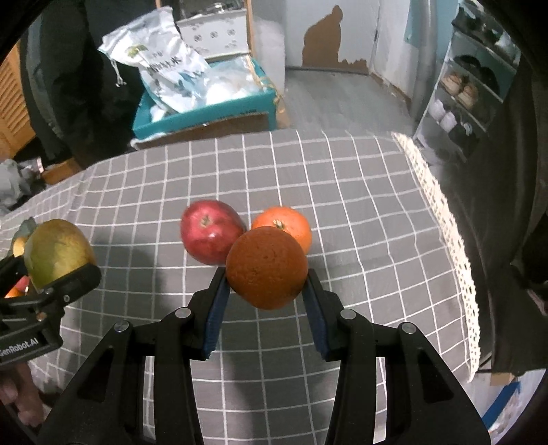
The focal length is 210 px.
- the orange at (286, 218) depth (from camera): 202 mm.
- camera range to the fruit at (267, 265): 95 mm.
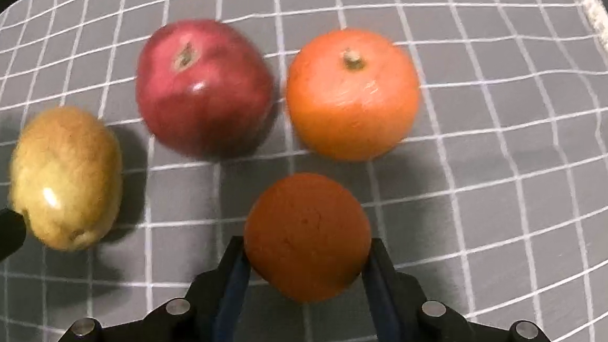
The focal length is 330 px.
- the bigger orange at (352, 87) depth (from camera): 125 mm.
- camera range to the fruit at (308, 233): 95 mm.
